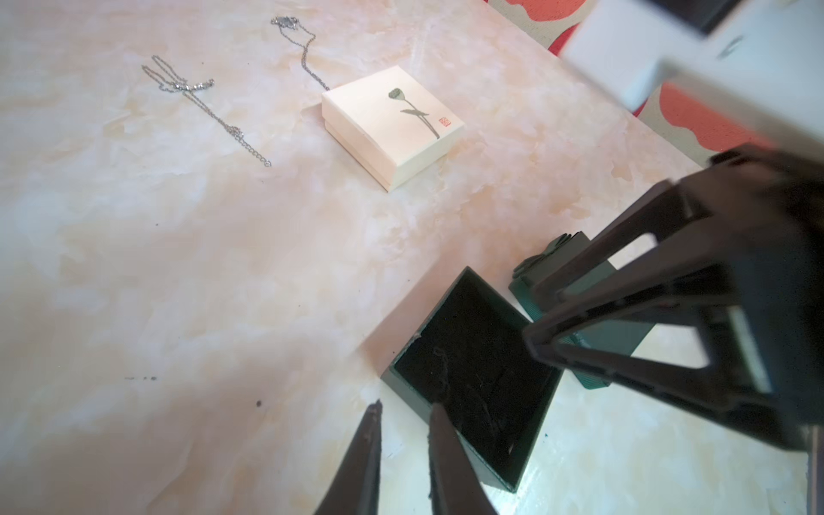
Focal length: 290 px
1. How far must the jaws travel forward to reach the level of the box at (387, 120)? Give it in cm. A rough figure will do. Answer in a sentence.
The axial distance from the jaws to the box at (387, 120) is 19 centimetres.
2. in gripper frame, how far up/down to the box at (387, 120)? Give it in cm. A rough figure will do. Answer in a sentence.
In the gripper's frame, the vertical correction needed to align with the box at (387, 120) is 7 centimetres up.
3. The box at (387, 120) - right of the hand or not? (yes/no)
No.
